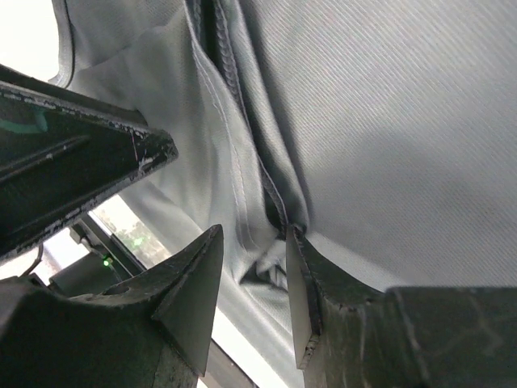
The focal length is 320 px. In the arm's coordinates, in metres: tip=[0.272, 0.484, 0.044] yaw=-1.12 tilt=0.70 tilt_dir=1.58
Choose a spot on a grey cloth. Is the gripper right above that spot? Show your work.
Grey cloth: at (374, 108)
Where the gripper would land: (263, 223)
Error right in the picture ≈ 0.038 m
Error up in the picture ≈ 0.060 m
Picture right, in the arm's axes = (cos(yaw), sin(yaw)) = (cos(-1.12), sin(-1.12)) = (0.436, -0.900)
Picture up, in the arm's axes = (-sin(yaw), cos(yaw)) = (0.900, 0.436)
Move = error right × picture right + error up × picture up = 0.038 × (0.436, -0.900) + 0.060 × (0.900, 0.436) = (0.071, -0.008) m
New position = tip + move = (0.272, 0.484) + (0.071, -0.008) = (0.343, 0.476) m
Distance to move = √(0.071² + (-0.008)²) = 0.071 m
Lined up (within 0.02 m)? 0.071 ≥ 0.02, so no
